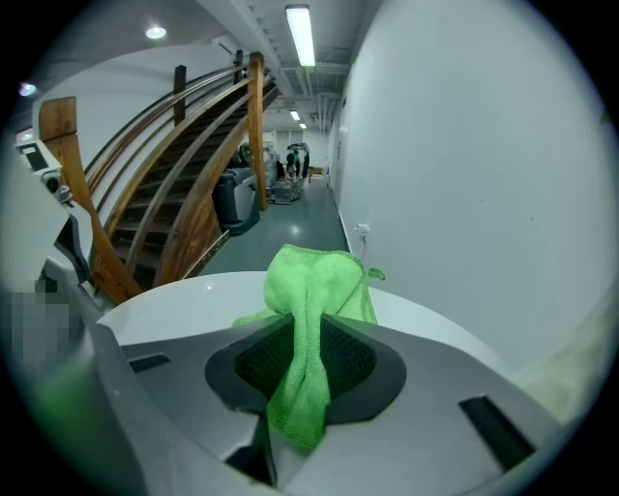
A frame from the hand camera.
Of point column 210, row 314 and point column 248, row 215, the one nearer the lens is point column 210, row 314.
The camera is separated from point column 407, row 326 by eleven centimetres.
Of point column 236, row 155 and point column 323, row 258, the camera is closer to point column 323, row 258.
